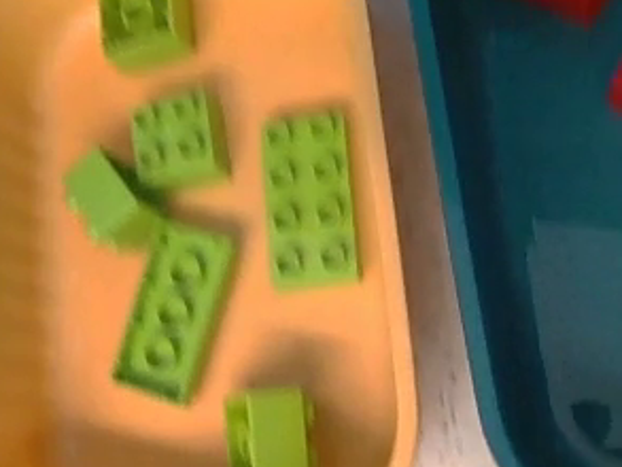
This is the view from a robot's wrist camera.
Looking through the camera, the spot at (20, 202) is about 32.9 centimetres away.
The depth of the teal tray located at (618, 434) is 27.1 centimetres.
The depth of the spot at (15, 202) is 32.7 centimetres.
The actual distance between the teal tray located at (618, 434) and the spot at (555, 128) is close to 10.3 centimetres.
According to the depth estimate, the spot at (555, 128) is 29.9 centimetres from the camera.
